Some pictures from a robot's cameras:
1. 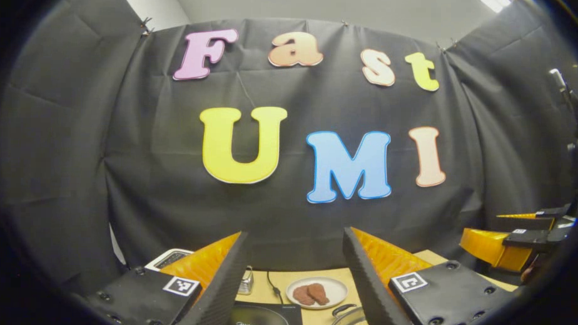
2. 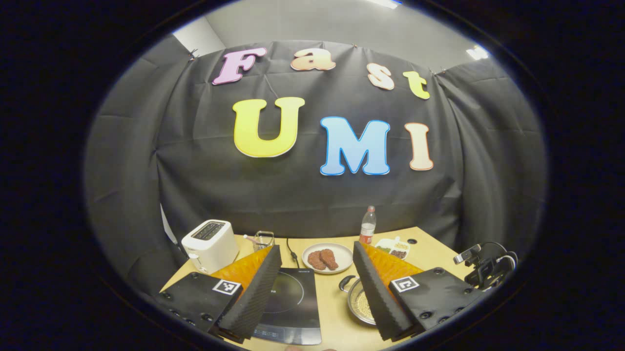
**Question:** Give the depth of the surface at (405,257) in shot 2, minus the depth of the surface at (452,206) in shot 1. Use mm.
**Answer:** -254 mm

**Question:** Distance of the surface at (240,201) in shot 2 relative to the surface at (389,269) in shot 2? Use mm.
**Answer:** 728 mm

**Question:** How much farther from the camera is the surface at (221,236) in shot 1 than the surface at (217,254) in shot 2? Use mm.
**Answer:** 336 mm

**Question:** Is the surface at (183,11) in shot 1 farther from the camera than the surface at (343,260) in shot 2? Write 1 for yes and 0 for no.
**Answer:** 1

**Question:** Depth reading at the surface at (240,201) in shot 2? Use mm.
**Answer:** 689 mm

